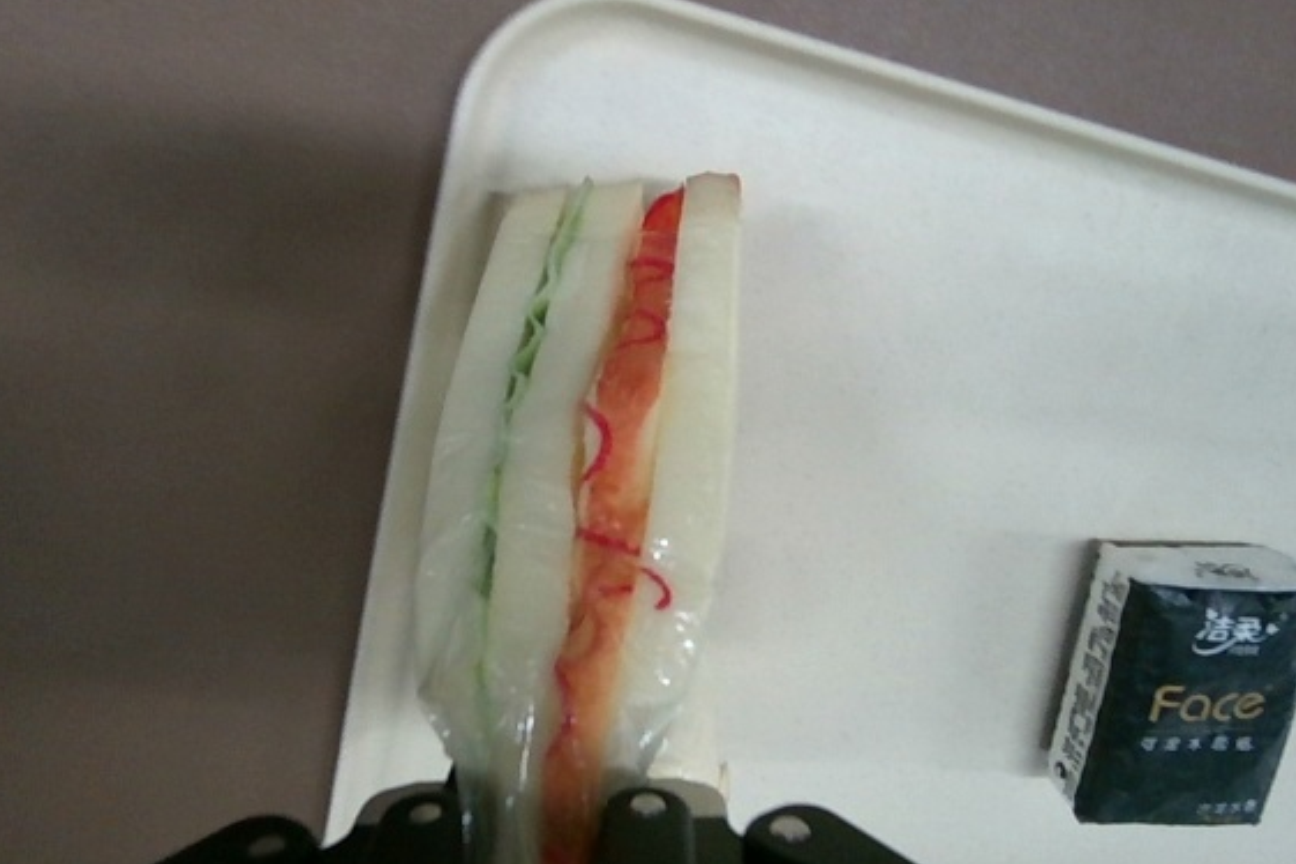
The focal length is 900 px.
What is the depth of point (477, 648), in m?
0.135
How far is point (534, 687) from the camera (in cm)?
12.9
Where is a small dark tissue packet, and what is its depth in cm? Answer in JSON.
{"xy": [1188, 682], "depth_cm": 22.5}
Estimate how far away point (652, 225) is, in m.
0.171
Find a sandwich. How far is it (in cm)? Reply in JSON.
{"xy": [585, 509], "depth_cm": 14.0}
